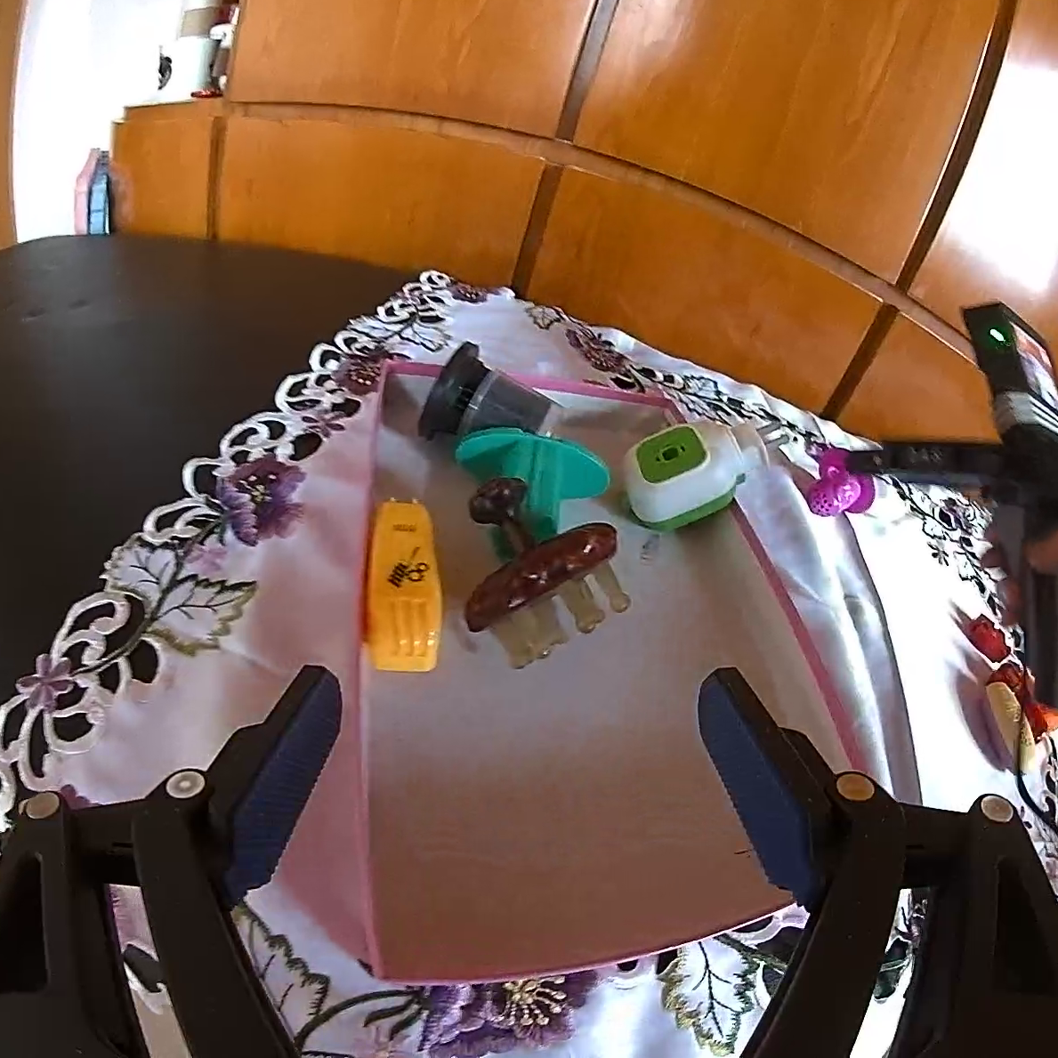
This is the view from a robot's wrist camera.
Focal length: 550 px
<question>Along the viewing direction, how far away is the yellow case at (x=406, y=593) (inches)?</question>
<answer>~7.4in</answer>
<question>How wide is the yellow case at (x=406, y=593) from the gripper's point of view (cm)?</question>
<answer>~2.7cm</answer>
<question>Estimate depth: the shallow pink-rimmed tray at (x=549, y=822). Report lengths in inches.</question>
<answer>~6.7in</answer>
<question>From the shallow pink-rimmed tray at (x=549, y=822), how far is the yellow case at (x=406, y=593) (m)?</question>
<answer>~0.095m</answer>
